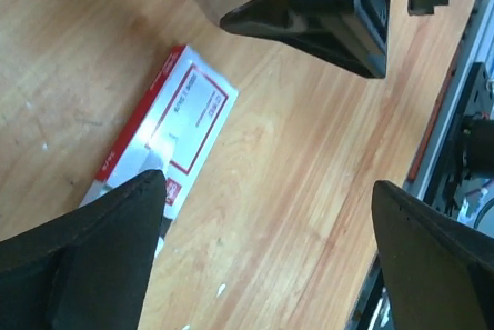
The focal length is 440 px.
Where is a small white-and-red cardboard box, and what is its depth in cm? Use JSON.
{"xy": [170, 131], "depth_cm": 18.5}
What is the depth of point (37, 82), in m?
0.157
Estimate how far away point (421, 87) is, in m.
0.394
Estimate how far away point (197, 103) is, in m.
0.195
